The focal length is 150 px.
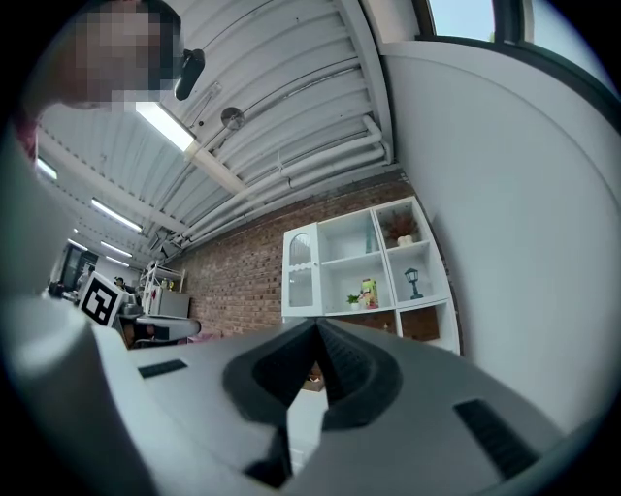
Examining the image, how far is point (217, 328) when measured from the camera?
1585 mm

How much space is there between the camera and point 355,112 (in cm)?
116.0

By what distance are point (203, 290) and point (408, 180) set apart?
10.527 feet

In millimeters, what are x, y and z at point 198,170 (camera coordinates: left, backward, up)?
(1627, -1605, 1061)

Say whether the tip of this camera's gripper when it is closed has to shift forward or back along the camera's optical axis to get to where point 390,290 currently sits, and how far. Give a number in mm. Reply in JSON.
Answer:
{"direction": "forward", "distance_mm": 615}

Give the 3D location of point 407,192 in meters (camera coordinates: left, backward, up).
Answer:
(-0.890, -1.228, 0.522)

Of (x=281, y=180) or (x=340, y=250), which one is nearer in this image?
(x=340, y=250)

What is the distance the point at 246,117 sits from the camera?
3.762ft

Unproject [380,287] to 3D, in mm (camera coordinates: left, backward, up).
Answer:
(-467, -961, -288)

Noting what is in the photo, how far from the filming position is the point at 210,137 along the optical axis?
1214mm

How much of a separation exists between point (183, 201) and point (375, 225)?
119.84 inches

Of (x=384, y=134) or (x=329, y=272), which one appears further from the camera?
(x=384, y=134)

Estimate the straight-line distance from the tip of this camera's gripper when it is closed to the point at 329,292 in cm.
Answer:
92.1

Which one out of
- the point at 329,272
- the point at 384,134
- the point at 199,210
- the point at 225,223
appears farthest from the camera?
the point at 199,210

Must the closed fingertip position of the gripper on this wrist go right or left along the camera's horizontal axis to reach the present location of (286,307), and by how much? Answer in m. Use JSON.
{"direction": "left", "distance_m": 0.180}

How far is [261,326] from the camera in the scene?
4.372ft

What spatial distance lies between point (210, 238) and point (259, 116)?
2343mm

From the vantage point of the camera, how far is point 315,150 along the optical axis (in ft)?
5.100

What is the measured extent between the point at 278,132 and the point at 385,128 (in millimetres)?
1099

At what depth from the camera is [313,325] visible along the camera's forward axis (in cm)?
9.9

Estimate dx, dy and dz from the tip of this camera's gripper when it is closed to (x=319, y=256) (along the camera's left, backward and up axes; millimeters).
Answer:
(-43, -881, -14)

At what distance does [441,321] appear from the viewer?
2.134ft

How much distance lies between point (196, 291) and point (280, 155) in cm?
258.2

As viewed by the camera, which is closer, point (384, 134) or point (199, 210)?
point (384, 134)

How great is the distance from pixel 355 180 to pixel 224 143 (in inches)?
63.24

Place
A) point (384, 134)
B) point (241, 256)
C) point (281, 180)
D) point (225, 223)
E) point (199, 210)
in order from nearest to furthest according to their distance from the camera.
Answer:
point (384, 134), point (281, 180), point (241, 256), point (225, 223), point (199, 210)

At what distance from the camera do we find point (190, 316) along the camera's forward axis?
1972 mm
